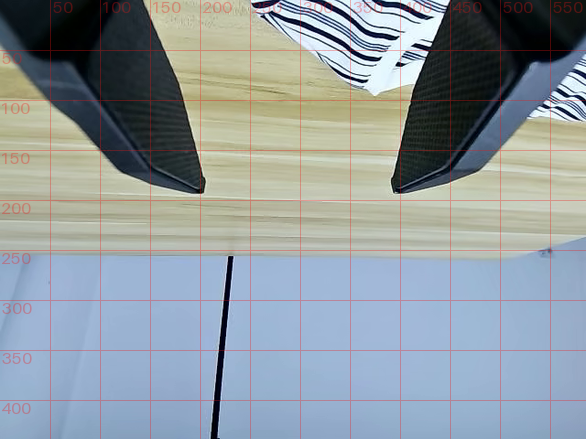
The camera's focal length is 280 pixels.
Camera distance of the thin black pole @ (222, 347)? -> Approximately 0.897 meters
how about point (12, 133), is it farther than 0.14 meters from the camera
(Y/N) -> Y
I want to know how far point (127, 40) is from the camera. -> Approximately 0.060 meters
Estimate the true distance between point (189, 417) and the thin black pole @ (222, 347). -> Approximately 0.212 meters
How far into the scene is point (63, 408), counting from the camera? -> Approximately 0.821 meters
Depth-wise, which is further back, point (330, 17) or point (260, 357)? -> Point (260, 357)
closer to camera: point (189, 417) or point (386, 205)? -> Point (386, 205)
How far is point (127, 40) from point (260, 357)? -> Approximately 1.023 meters
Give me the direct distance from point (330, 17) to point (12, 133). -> Approximately 0.347 meters
